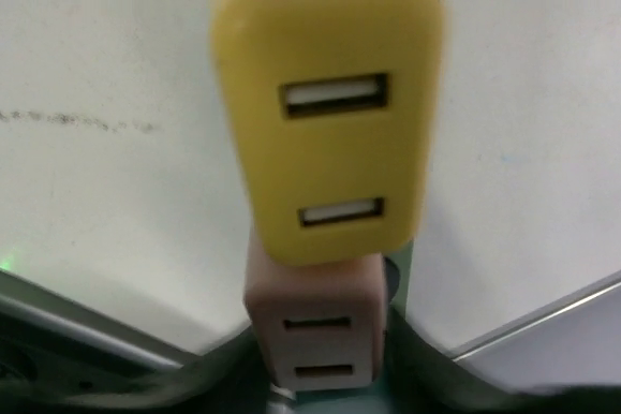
- i need the depth for the yellow plug @ x=328, y=80
Give it in m.
- It's roughly 0.05 m from the lens.
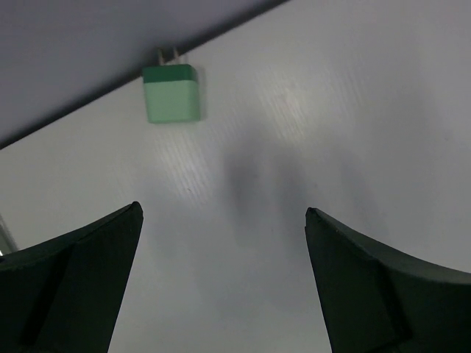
- i need the depth for the green charger block @ x=171, y=84
Give it in m.
- It's roughly 0.22 m from the lens.
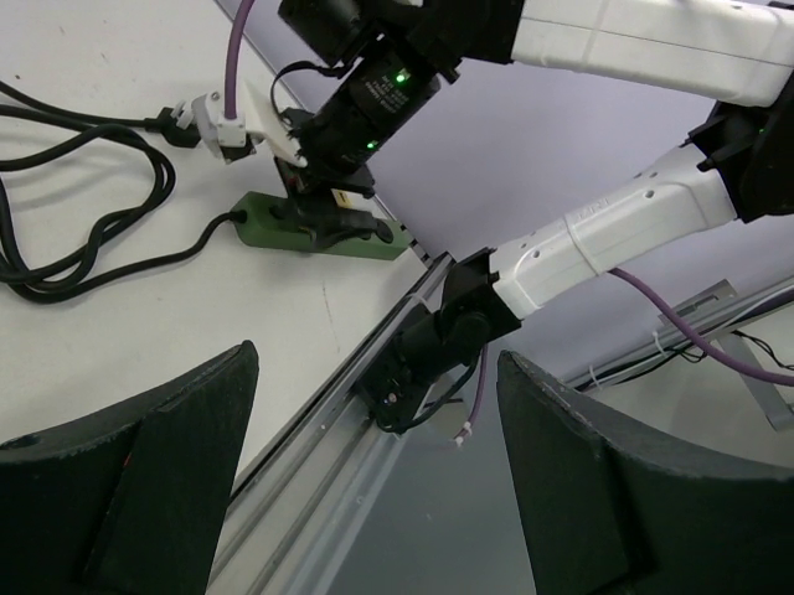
- i need the depth for the green socket block @ x=263, y=229
Give it in m.
- It's roughly 0.46 m from the lens.
